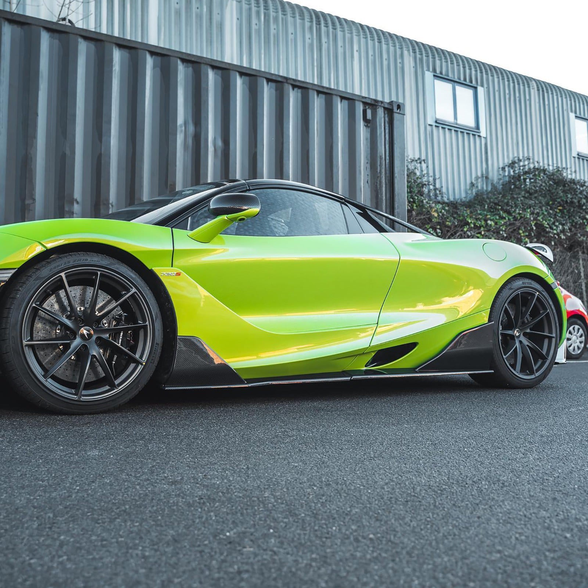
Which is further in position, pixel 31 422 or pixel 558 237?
pixel 558 237

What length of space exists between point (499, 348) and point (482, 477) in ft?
7.40

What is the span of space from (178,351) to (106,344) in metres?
0.35

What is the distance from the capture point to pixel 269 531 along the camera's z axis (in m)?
1.55

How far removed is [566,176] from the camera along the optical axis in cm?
1561

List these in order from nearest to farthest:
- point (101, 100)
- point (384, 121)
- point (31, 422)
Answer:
1. point (31, 422)
2. point (101, 100)
3. point (384, 121)

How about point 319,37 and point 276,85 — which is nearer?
point 276,85

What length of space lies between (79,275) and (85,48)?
97.9 inches

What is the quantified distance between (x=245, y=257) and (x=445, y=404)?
1.38 meters

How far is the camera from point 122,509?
1699 millimetres

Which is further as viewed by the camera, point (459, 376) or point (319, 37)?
point (319, 37)

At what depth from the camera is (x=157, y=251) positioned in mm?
3234

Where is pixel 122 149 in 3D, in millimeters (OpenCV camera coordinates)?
(-1268, -1072, 4793)

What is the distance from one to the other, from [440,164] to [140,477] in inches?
505

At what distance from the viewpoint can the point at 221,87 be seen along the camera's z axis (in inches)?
206

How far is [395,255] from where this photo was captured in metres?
3.93

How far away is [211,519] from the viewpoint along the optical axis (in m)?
1.63

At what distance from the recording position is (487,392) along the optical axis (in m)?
4.14

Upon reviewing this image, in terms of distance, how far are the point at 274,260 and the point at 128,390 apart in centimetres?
103

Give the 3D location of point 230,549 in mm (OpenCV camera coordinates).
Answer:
(-140, 566, 1431)

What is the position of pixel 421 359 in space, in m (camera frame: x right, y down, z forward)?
(0.77, 0.40, 3.93)

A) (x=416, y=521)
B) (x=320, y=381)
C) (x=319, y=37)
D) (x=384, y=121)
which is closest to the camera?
(x=416, y=521)

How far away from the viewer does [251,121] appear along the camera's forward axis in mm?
5305
